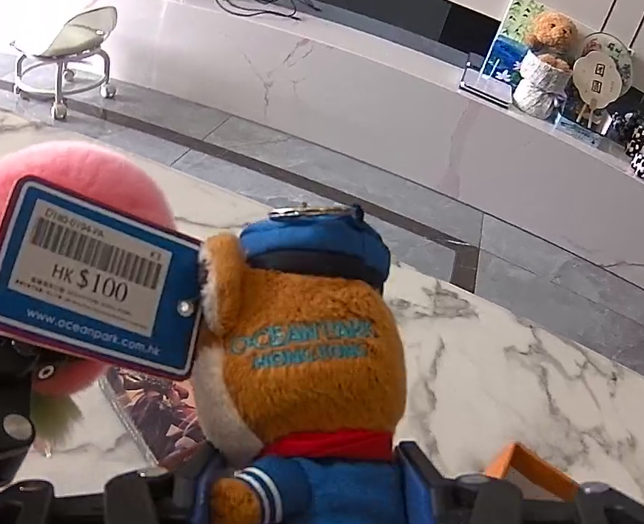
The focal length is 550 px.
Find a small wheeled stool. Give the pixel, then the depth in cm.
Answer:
[62, 57], 133.8 cm

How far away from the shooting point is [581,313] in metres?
1.306

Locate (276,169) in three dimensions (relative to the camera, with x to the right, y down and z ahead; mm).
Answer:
(-118, -243, 1443)

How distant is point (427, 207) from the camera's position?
148.4cm

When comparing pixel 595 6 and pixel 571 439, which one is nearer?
pixel 571 439

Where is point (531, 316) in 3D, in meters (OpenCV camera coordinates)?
(0.493, 0.121, 1.238)

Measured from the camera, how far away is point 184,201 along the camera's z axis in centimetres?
54.6

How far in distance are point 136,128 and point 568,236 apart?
125.0 cm

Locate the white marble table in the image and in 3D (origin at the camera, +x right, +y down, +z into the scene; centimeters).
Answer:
(511, 360), at (17.4, 8.8, 48.5)

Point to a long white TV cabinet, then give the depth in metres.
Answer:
(325, 65), 1.446 metres

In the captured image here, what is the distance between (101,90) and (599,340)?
1.556m

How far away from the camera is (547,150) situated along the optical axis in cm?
137.4

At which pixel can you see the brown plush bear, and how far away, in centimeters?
(306, 368), 10.8 centimeters

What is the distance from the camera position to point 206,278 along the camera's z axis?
11.8 centimetres

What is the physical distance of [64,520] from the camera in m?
0.077

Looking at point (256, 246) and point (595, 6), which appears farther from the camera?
point (595, 6)

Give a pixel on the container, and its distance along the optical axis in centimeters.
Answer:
(535, 465), 25.9 centimeters

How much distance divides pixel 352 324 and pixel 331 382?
0.014m

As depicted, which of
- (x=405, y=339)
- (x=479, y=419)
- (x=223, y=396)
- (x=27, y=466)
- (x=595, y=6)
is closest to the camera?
(x=223, y=396)

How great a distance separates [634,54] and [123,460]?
5.417 feet

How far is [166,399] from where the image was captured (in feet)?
1.104

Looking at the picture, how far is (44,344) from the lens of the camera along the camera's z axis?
0.111 m
